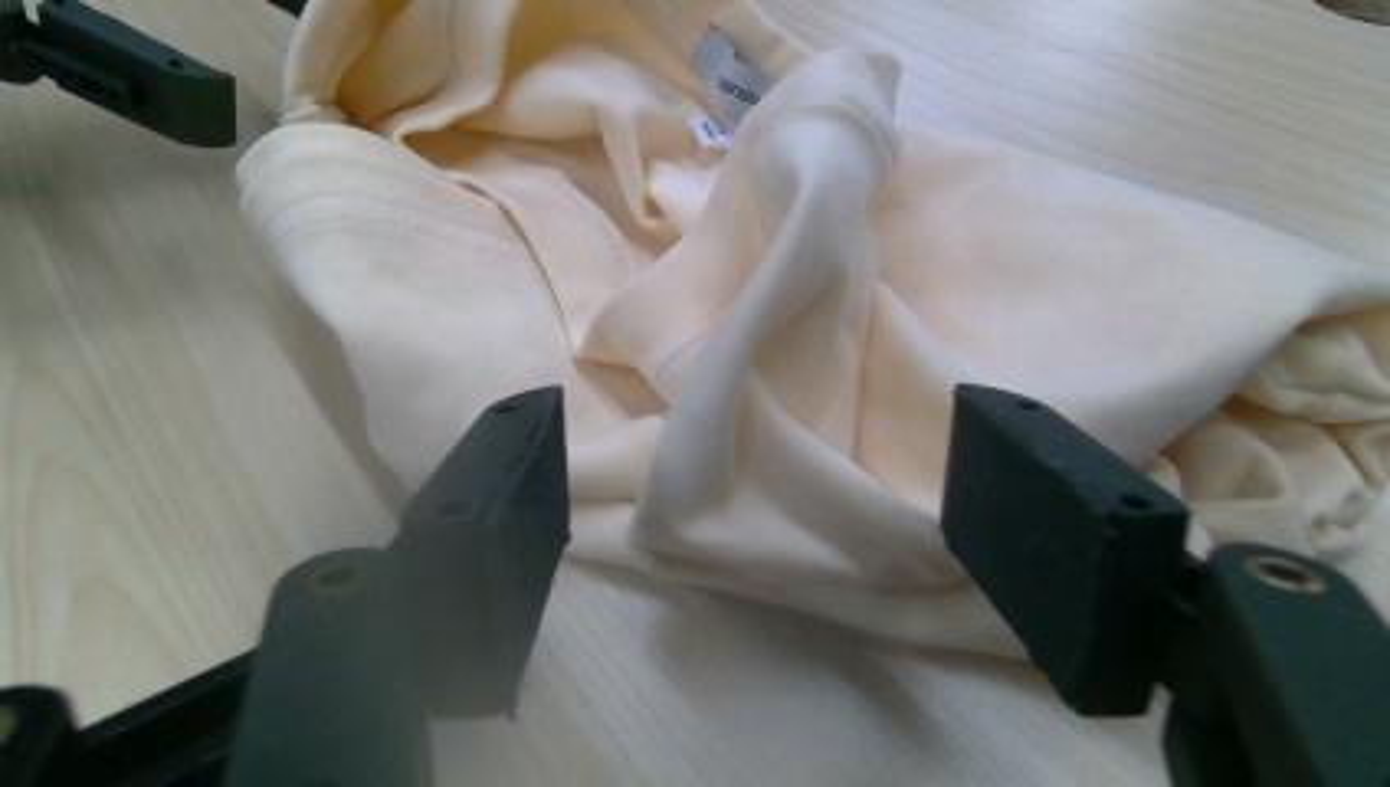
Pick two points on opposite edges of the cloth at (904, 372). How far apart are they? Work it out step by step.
True size: about 22.7 cm
Opposite edges: (274, 132), (1356, 544)
Size in pixels = sqrt((1356 - 274)^2 + (544 - 132)^2) = 1158 px
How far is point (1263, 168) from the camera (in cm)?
20.9
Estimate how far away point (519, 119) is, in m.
0.214
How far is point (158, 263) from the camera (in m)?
0.217
